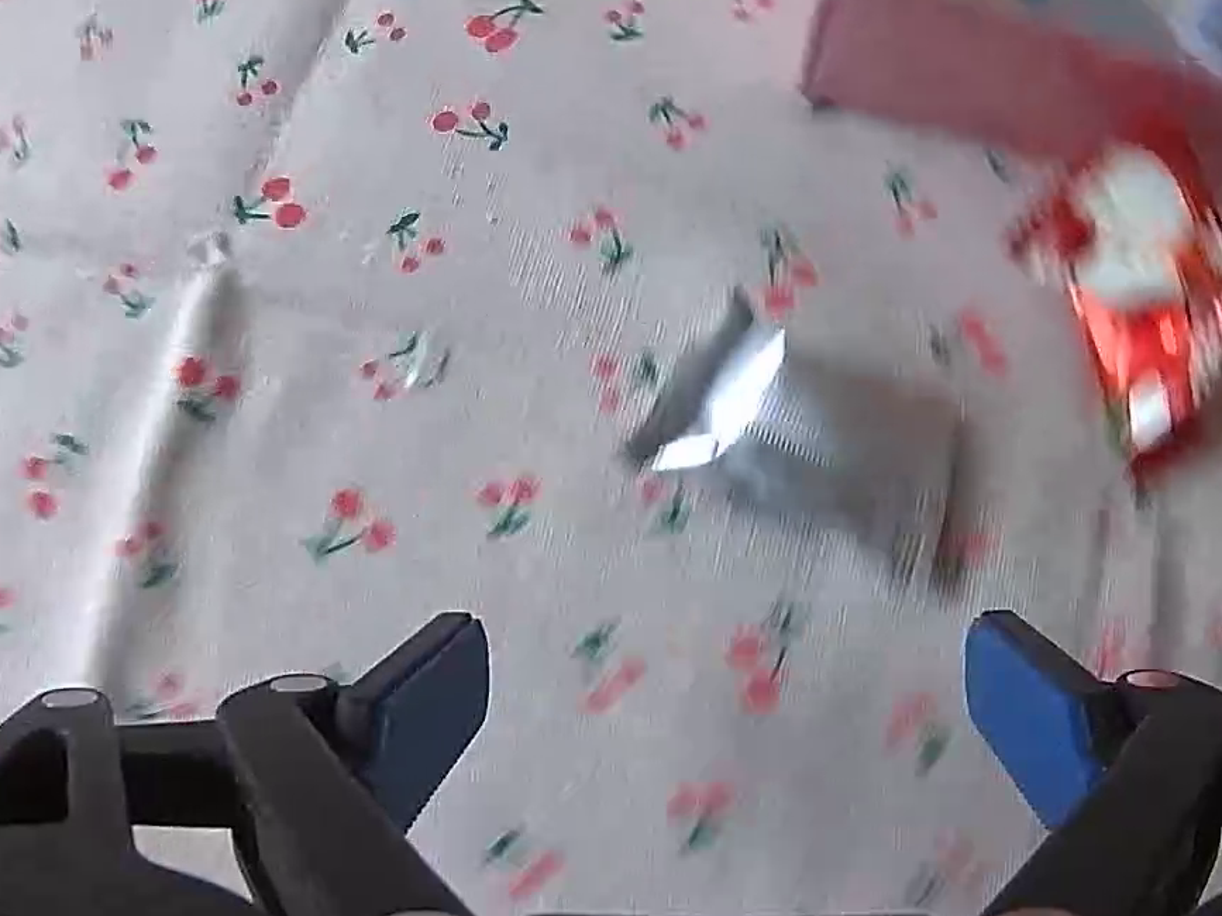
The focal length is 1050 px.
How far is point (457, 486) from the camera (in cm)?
17.7
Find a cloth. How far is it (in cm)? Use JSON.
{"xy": [284, 113], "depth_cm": 19.7}
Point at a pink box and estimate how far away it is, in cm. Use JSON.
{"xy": [902, 50], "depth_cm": 19.4}
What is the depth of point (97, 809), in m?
0.07
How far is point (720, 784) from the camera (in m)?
0.17
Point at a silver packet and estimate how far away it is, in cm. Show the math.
Pixel: (808, 437)
Opposite edges: (671, 372), (949, 492)
Span in the image = √((949 − 671)² + (492 − 372)²) = 303 px
Actual span ≈ 5.5 cm
Depth = focal length × actual span ÷ span in the image = 1050 × 5.5 ÷ 303 = 19.1 cm
